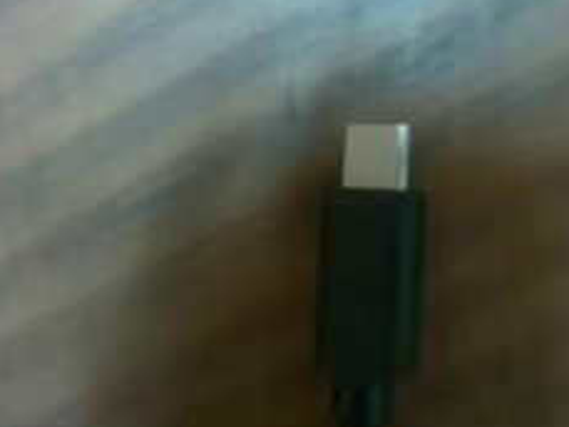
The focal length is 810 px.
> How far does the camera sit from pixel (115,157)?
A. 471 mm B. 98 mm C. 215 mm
B.
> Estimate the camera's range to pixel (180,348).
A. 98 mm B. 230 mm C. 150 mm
A.
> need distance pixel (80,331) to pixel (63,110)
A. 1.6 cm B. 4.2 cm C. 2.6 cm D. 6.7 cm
C.
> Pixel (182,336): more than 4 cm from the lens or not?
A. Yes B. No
A.
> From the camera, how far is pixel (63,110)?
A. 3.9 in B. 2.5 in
A.
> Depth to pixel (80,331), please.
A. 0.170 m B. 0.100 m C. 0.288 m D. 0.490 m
B.
